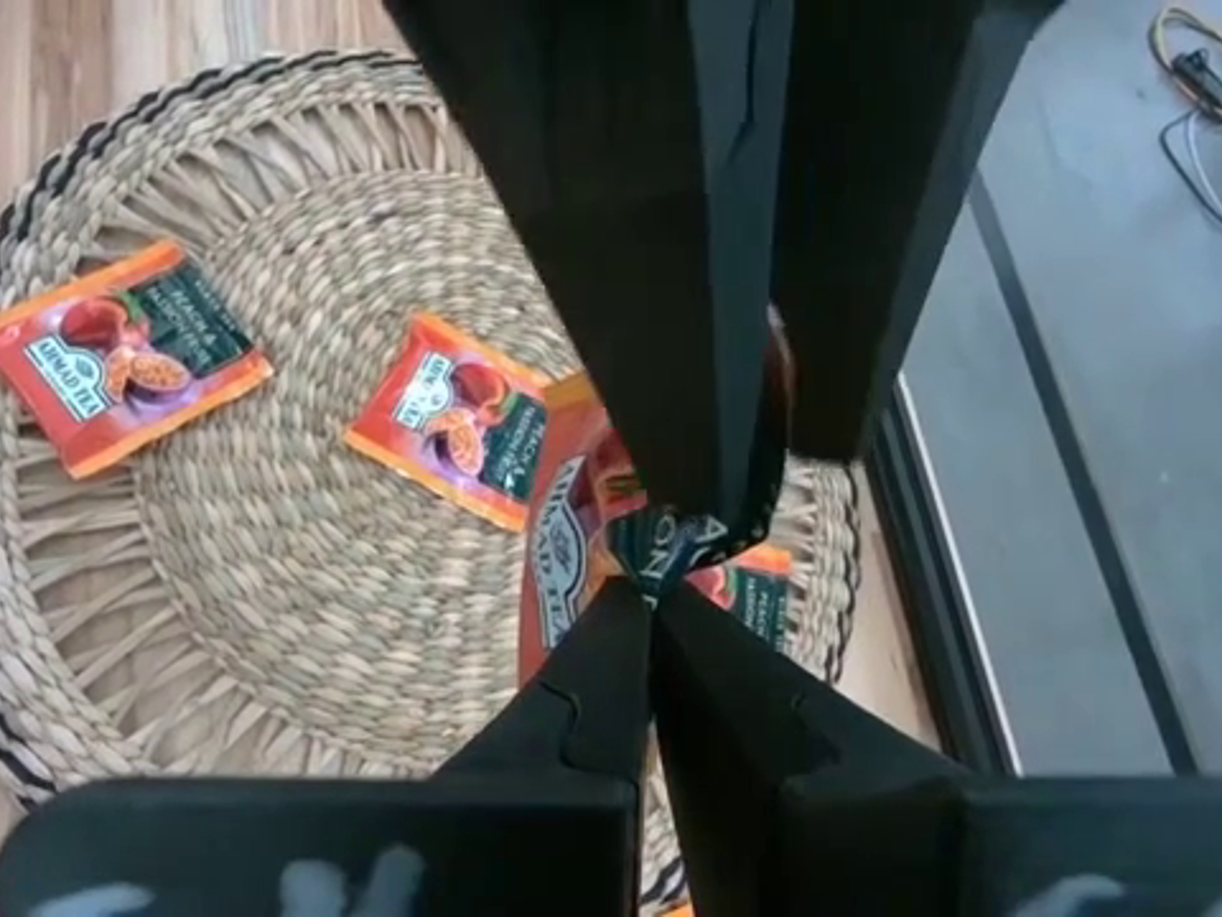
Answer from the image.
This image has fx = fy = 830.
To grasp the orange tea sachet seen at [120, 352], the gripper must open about 2.9 inches.
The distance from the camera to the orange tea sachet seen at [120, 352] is 11.4 inches.
